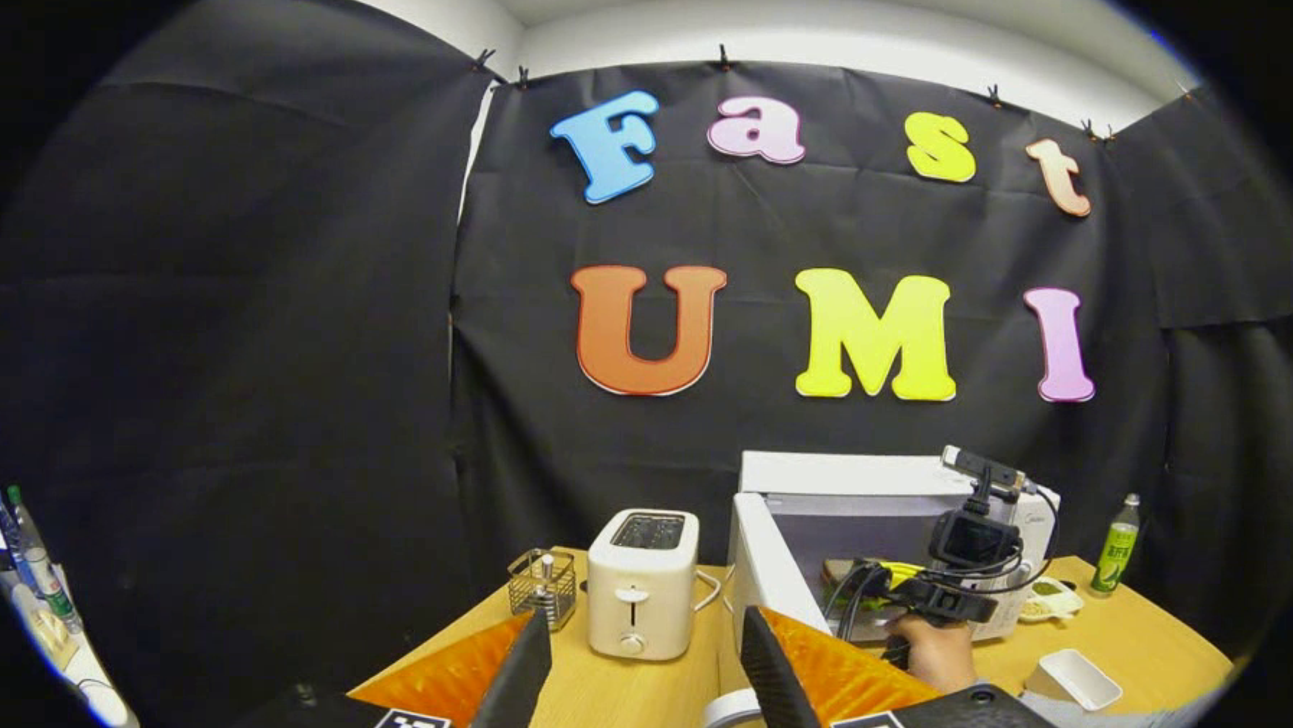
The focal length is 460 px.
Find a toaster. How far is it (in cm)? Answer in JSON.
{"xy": [640, 581], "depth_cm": 47.9}
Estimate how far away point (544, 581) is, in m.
0.538
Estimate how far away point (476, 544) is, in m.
1.005
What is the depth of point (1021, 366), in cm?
76.9
